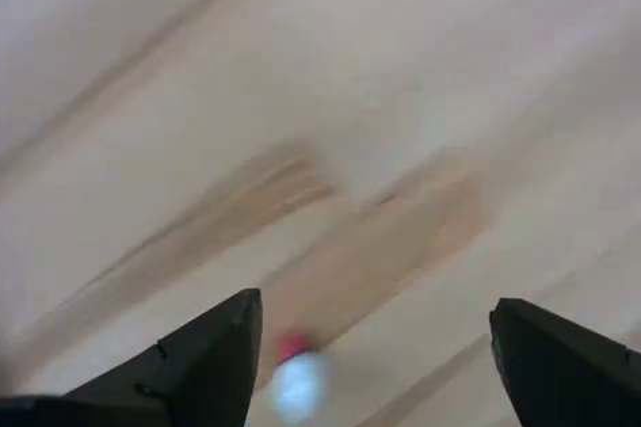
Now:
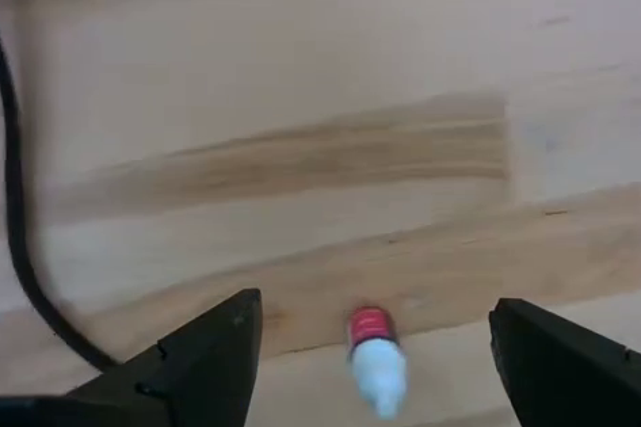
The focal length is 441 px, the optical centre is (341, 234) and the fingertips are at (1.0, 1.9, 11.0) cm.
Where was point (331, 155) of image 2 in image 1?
[203, 232]
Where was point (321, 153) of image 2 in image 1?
[194, 235]
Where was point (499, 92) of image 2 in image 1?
[295, 133]
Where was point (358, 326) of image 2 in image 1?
[279, 353]
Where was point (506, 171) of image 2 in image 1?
[332, 186]
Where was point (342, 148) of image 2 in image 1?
[207, 225]
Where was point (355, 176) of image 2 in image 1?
[227, 241]
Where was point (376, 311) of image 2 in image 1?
[291, 335]
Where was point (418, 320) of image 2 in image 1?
[336, 326]
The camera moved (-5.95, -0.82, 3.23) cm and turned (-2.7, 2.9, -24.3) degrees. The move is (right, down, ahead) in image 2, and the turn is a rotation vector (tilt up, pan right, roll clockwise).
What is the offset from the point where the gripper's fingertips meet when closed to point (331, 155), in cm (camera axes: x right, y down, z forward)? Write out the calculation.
Match in image 1: (203, 232)
Lens distortion: small
With the camera's turn undone = (203, 232) rotated by (2.7, -2.9, 24.3) degrees = (196, 149)
Parallax in x = 196 - 331 = -135 px
Pixels from centre = 196 - 341 = -145 px
Depth = (focal length * move right - pixels from centre * move ahead) / parallax = (441 * (-5.95) - (-145) * 3.23) / (-135) = (-2623.95 - (-468.35)) / (-135) = -2155.6 / (-135) = 16.0 cm
Right of the camera = (x - centre x) * depth / focal length = (331 - 341) * 16.0 / 441 = -0.4 cm
Down from the camera = (y - centre y) * depth / focal length = (155 - 234) * 16.0 / 441 = -2.9 cm
From the fingertips = (right, down, depth) - fingertips = (-0.4, -2.9, 16.0) - (1.0, 1.9, 11.0) = (-1.4, -4.8, 5.0) cm
If I closed now, would that point be between the fingertips? no
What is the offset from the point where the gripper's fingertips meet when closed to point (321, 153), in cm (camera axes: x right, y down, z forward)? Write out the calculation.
Match in image 1: (194, 235)
Lens distortion: small
With the camera's turn undone = (194, 235) rotated by (2.7, -2.9, 24.3) degrees = (186, 148)
Parallax in x = 186 - 321 = -135 px
Pixels from centre = 186 - 341 = -155 px
Depth = (focal length * move right - pixels from centre * move ahead) / parallax = (441 * (-5.95) - (-155) * 3.23) / (-135) = (-2623.95 - (-500.65)) / (-135) = -2123.3 / (-135) = 15.7 cm
Right of the camera = (x - centre x) * depth / focal length = (321 - 341) * 15.7 / 441 = -0.7 cm
Down from the camera = (y - centre y) * depth / focal length = (153 - 234) * 15.7 / 441 = -2.9 cm
From the fingertips = (right, down, depth) - fingertips = (-0.7, -2.9, 15.7) - (1.0, 1.9, 11.0) = (-1.7, -4.8, 4.7) cm
If I closed now, would that point be between the fingertips? no
